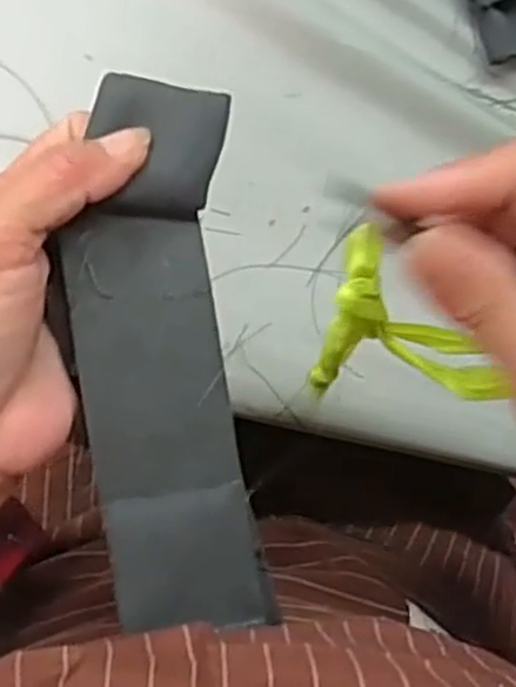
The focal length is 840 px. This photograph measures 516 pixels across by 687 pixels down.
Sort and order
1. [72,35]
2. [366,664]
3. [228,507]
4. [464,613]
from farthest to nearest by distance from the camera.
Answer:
[464,613]
[72,35]
[228,507]
[366,664]

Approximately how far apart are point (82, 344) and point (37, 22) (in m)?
0.194

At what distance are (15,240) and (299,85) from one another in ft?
0.645

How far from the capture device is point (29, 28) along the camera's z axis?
39.0 cm

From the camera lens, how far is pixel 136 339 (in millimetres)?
269

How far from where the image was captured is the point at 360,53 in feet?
1.297

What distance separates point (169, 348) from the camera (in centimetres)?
27.0

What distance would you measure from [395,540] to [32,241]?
0.290 m

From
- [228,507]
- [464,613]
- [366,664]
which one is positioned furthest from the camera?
[464,613]

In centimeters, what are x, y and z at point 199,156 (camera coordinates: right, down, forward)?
(-1.8, -5.8, 26.9)

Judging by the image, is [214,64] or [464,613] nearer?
[214,64]

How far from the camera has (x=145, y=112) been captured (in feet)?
0.892

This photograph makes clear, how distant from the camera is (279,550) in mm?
380

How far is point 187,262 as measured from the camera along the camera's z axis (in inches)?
10.85

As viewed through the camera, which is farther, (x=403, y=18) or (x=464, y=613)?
(x=464, y=613)

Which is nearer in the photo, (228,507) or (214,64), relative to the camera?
(228,507)

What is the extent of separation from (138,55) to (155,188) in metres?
0.149

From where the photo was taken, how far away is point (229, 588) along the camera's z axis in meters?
0.260

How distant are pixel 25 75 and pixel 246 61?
0.325ft

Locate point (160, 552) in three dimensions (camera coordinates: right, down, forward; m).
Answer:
(-0.030, 0.065, 0.257)

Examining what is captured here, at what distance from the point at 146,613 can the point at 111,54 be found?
0.255m

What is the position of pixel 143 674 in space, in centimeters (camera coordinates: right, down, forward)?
(-3.0, 8.8, 21.7)

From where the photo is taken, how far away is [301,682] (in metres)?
0.207
